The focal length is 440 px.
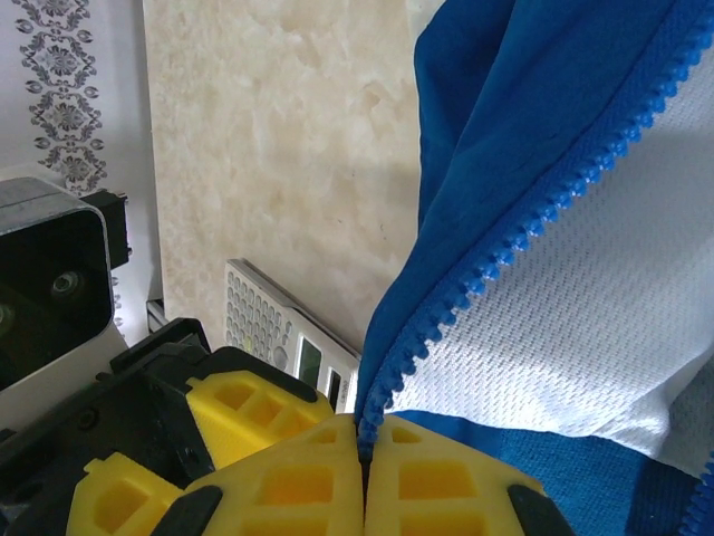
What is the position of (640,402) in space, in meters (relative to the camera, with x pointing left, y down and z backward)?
(-0.087, 0.040, -0.134)

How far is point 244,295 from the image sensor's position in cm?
34.7

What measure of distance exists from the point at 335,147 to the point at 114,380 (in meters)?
0.176

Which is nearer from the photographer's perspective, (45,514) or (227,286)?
(45,514)

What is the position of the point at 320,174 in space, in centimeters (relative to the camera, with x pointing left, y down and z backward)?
(2.3, -6.1, -27.4)

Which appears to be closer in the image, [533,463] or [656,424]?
[656,424]

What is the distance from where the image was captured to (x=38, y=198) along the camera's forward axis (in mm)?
109

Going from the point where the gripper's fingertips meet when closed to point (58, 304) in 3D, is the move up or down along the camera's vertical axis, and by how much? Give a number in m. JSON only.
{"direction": "up", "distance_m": 0.027}

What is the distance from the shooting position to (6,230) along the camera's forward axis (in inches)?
3.84

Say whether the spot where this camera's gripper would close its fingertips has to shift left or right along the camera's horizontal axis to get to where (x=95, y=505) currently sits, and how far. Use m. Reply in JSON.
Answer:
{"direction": "left", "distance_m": 0.061}

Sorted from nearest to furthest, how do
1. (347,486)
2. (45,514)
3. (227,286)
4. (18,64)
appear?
(347,486) → (45,514) → (227,286) → (18,64)

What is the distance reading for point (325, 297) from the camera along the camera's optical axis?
0.954 ft

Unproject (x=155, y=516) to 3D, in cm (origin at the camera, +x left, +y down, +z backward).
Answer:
(4.6, 5.6, -9.9)

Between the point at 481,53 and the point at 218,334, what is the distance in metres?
0.377

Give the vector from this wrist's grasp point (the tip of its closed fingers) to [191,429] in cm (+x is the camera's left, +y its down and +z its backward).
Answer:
(5.3, 1.4, -4.5)

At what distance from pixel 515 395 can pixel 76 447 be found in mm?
129

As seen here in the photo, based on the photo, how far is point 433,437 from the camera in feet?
0.259

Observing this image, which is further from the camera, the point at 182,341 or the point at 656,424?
the point at 182,341

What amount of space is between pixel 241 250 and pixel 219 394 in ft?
0.829

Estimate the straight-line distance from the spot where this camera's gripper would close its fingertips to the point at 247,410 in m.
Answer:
0.051

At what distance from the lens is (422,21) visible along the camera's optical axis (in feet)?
0.654

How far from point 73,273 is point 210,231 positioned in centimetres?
31.2

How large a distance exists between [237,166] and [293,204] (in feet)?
0.289

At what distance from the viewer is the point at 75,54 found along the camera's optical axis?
1.649 feet

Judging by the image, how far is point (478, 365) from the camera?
0.132m

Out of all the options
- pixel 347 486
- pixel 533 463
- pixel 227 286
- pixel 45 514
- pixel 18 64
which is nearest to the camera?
pixel 347 486

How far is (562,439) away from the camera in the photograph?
156 millimetres
